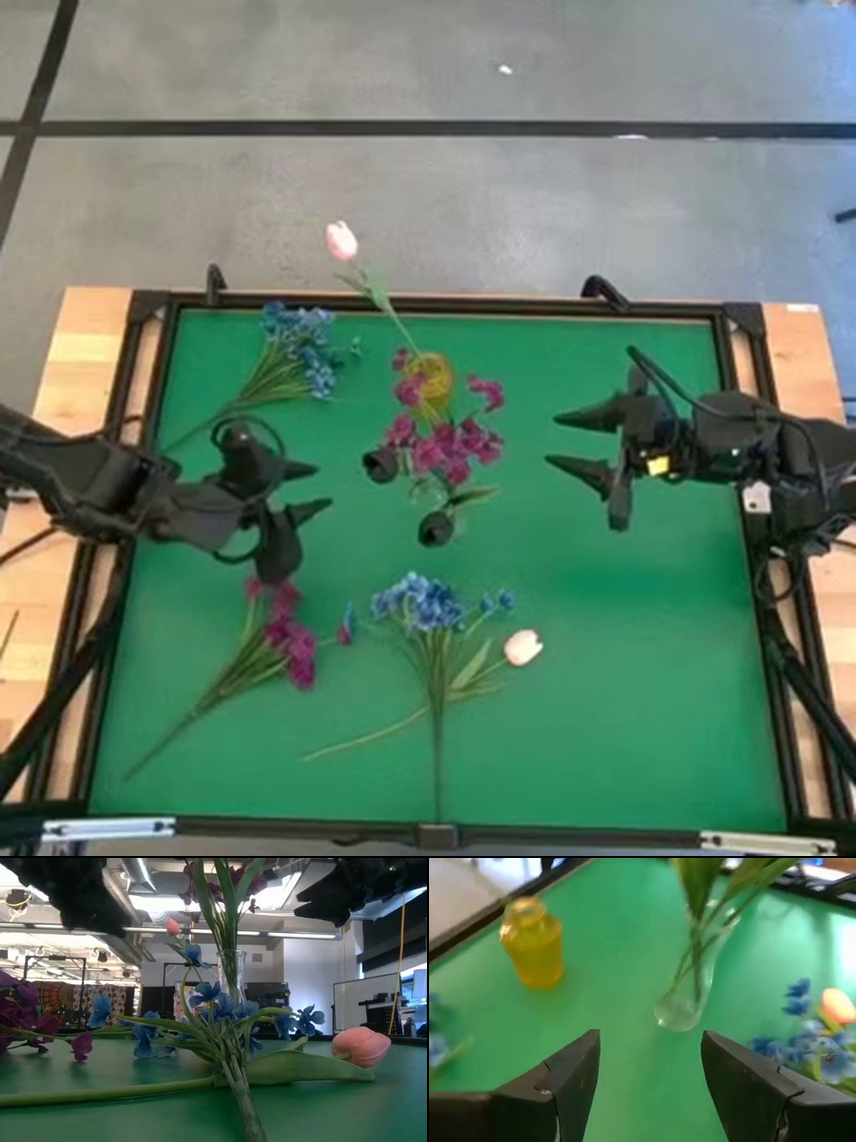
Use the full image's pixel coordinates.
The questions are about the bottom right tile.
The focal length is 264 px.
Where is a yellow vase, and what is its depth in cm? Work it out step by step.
Location: (532, 942)
Edge pixels: (529, 896), (534, 988)
Size in the image = √((534 - 529)² + (988 - 896)²) = 92 px
Actual size ≈ 11.6 cm
Depth = focal length · actual size / size in the image = 264 · 11.6 / 92 = 33.3 cm
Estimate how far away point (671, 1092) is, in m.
0.27
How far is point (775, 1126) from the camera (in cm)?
5.6
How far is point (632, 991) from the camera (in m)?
0.36
